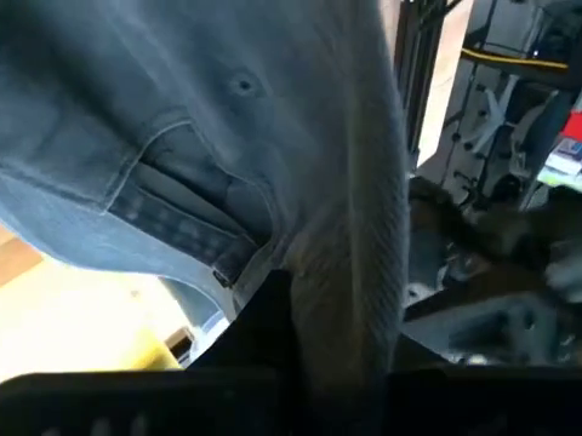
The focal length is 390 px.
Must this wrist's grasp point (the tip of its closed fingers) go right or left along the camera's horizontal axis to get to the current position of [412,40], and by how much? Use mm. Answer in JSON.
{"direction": "right", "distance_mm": 156}

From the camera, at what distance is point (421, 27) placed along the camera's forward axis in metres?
0.518

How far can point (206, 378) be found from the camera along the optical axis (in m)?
0.035

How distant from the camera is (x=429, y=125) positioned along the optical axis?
0.724m

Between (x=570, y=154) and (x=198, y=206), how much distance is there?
296.1 centimetres

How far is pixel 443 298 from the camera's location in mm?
188

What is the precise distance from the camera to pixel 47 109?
0.153 metres

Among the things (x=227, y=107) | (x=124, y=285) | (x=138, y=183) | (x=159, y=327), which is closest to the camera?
(x=227, y=107)

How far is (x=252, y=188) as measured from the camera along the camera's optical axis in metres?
0.150

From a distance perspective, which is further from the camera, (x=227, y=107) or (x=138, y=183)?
(x=138, y=183)

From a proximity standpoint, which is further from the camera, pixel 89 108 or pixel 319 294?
pixel 89 108

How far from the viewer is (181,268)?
6.77 inches

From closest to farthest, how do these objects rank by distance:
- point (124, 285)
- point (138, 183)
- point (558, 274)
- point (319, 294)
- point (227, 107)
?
point (319, 294)
point (227, 107)
point (138, 183)
point (558, 274)
point (124, 285)

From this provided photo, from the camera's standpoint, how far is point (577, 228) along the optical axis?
0.682 ft

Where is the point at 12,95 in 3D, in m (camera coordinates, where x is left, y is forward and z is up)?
(0.112, 0.148, 0.049)

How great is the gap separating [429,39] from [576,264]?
0.443 m

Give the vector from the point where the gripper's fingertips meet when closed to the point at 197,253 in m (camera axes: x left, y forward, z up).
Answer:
(0.042, 0.054, 0.004)

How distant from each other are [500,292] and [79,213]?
18.9 cm

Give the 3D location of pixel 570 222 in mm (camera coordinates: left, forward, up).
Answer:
(-143, 212, -2)

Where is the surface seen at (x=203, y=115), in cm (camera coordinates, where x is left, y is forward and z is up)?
(3.4, 14.9, 3.9)

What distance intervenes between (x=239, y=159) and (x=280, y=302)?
0.078 metres

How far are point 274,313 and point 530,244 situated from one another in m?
0.187

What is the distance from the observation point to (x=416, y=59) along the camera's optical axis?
55.7cm

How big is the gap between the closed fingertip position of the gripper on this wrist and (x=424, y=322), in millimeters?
101

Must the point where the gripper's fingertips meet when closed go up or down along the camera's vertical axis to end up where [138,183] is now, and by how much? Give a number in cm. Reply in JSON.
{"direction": "up", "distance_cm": 3.4}
